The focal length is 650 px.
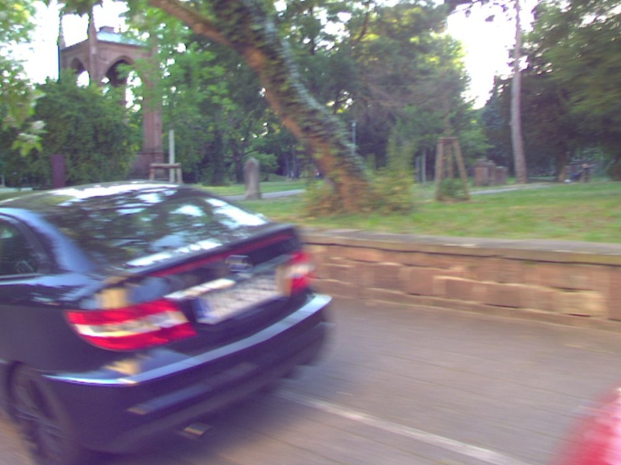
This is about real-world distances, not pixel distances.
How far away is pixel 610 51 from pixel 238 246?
13.1 meters

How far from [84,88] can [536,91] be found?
28091mm

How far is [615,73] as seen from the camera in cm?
1397

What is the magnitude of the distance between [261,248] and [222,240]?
0.33 metres

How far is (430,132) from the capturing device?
40.3 m

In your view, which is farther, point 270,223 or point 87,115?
point 87,115

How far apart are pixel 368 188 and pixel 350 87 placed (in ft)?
60.9

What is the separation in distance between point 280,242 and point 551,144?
44084mm

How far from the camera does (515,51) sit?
42.7m

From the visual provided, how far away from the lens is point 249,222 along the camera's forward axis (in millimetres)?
3789

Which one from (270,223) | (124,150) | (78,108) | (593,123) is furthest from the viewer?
(593,123)

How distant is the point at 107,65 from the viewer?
4013cm

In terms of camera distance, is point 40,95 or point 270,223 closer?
point 270,223

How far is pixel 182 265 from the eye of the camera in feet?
15.6

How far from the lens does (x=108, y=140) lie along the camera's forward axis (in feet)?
106

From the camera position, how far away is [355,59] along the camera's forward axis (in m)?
29.2

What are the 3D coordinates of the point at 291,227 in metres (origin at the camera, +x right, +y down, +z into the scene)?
(-0.11, -0.03, 3.63)

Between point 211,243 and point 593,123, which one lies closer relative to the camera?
point 211,243

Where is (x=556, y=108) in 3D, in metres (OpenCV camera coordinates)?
(16.25, -8.11, 44.46)

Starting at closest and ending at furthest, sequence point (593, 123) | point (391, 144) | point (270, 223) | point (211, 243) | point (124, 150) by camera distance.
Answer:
point (211, 243) → point (270, 223) → point (391, 144) → point (124, 150) → point (593, 123)

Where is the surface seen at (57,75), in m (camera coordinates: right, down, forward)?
(-13.66, -8.27, 34.00)

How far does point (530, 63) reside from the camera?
42.9 metres

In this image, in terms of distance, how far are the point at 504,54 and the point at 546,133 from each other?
20.5 ft
